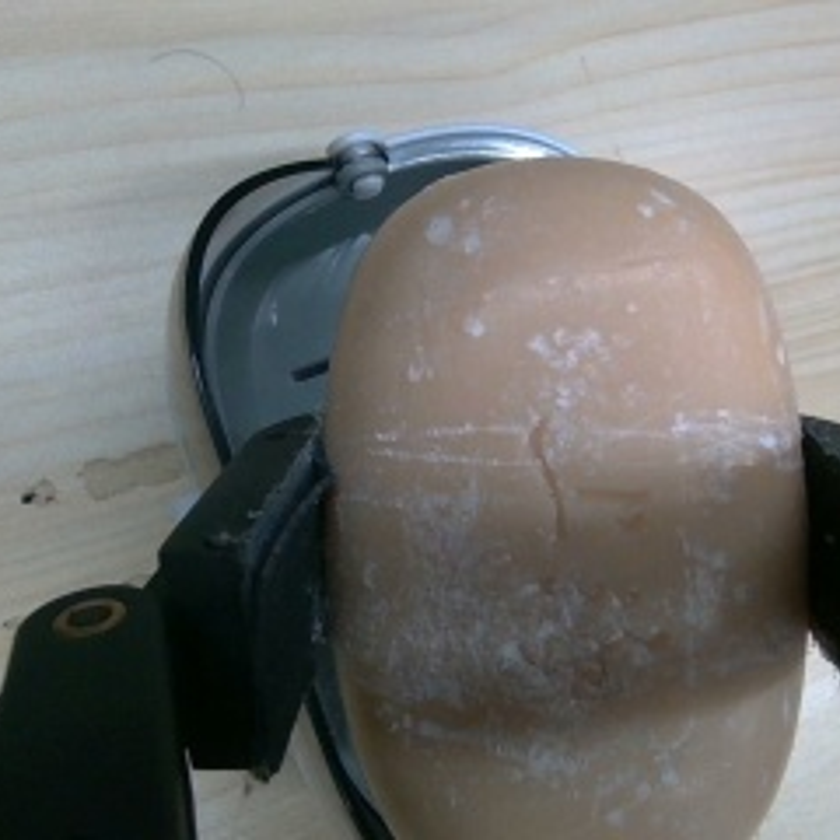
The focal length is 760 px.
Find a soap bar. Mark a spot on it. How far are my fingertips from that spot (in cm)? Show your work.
Where the fingertips would meet: at (558, 470), depth ~ 11.4 cm
Soap bar: at (568, 624), depth ~ 8.0 cm
Ahead = object depth - fingertip depth = 8.0 - 11.4 = -3.4 cm
Right of the fingertips ~ -0.2 cm
Down from the fingertips ~ 1.4 cm
Distance = sqrt(ahead**2 + right**2 + down**2) = sqrt((-3.4)**2 + (-0.2)**2 + 1.4**2) = 3.7 cm
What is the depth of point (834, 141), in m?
0.217
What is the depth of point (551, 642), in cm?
8.0
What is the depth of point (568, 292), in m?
0.082
